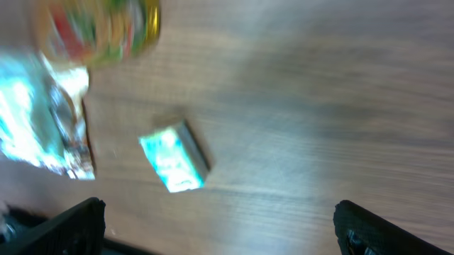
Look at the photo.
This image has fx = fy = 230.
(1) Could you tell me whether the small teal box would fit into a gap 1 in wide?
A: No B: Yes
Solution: A
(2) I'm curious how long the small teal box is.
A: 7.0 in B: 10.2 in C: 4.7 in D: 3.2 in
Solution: D
